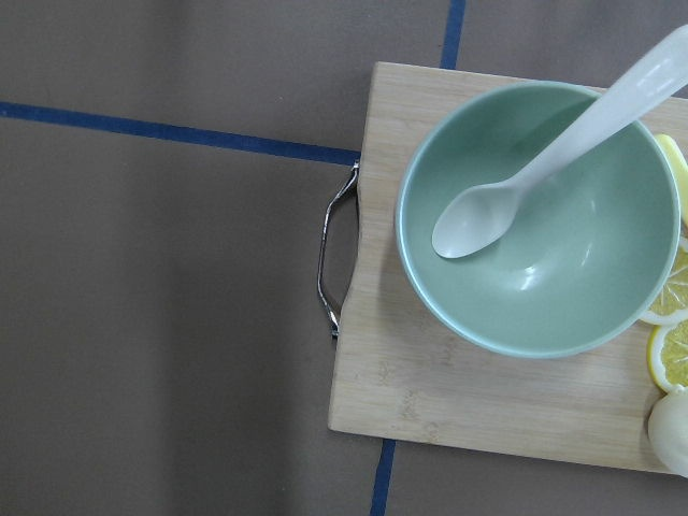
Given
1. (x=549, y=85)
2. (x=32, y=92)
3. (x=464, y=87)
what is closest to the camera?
(x=549, y=85)

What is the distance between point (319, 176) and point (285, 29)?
3.88 inches

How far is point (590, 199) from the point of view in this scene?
0.910 feet

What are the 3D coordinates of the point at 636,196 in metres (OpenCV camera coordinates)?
(0.150, -0.031, 0.256)

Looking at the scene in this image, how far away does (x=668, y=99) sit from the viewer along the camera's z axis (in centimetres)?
31.0

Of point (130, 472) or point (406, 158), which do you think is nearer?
point (406, 158)

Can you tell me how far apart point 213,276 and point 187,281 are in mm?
18

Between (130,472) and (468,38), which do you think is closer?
(468,38)

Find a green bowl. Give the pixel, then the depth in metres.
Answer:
(538, 214), 0.293 metres

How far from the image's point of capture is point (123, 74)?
0.330 metres

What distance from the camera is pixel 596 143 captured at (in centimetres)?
24.2

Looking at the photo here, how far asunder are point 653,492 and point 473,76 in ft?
0.997

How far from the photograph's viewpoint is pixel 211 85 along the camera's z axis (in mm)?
329

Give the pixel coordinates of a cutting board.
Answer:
[430,376]

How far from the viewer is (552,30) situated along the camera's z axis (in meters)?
0.323

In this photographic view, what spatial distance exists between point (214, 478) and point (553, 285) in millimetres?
257

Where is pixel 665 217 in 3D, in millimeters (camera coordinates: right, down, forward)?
(157, -19, 243)

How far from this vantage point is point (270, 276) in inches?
13.21

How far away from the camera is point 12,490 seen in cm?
34.8
